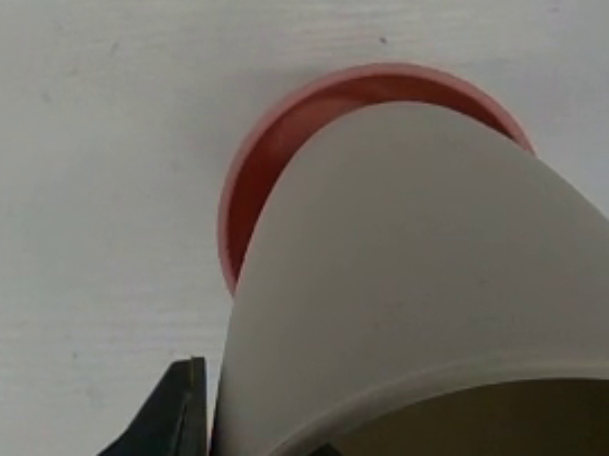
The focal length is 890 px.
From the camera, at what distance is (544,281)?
10.4 cm

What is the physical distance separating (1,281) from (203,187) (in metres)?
0.082

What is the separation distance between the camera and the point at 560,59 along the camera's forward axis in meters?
0.314

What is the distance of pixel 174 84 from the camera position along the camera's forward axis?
30.5cm

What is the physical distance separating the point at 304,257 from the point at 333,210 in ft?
0.042

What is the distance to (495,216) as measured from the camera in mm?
124

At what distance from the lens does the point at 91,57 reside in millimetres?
301

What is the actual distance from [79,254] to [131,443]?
224 millimetres

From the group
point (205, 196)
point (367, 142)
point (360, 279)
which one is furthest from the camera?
point (205, 196)

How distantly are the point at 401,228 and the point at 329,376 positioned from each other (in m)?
0.033

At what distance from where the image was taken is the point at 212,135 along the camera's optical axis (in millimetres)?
310

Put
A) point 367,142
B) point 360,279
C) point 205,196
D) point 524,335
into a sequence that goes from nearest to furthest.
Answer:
point 524,335, point 360,279, point 367,142, point 205,196

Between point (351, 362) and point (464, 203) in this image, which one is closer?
point (351, 362)

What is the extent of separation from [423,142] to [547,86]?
176 mm

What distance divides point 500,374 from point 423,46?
0.772 ft

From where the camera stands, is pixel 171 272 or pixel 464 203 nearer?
pixel 464 203

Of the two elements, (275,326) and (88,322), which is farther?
(88,322)

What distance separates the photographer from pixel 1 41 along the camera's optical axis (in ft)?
0.974

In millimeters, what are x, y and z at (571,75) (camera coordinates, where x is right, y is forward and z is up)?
(92, 315, 53)

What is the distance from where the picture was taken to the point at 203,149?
0.310 meters

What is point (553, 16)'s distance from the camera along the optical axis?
311 mm

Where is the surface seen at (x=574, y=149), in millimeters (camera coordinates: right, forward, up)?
(95, 321, 28)

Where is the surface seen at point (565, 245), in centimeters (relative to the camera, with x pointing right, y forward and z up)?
(3.4, 11.8, -0.2)
